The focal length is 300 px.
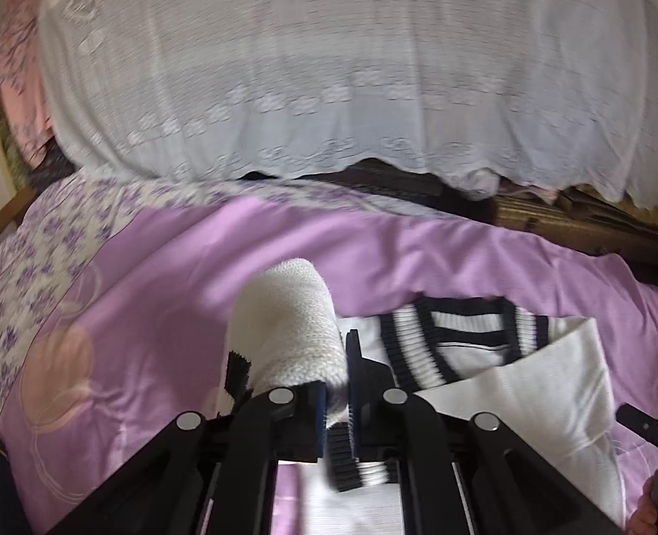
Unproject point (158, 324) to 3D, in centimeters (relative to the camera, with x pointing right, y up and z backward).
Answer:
(-19.7, -6.6, -29.5)

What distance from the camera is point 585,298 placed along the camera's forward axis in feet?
0.994

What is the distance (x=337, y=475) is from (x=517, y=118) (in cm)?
57.9

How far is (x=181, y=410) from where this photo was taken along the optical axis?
8.87 inches

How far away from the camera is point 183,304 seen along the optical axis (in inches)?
12.52

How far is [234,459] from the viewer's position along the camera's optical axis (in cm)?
4.9

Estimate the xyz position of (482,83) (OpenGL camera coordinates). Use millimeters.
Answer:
(263, 318, -383)

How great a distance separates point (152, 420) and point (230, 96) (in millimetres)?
527

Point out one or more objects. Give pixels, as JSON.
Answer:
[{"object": "sleeve", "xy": [287, 322]}]

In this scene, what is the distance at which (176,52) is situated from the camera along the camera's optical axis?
0.391 meters

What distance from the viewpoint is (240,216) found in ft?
1.372

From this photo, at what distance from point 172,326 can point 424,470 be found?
0.318m

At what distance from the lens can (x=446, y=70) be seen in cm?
39.0

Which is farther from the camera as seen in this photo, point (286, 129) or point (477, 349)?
point (286, 129)

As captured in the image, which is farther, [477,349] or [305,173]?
[305,173]

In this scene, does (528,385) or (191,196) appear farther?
(191,196)

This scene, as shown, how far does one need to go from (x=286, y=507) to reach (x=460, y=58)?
631 mm

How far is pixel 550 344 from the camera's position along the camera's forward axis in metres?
0.277
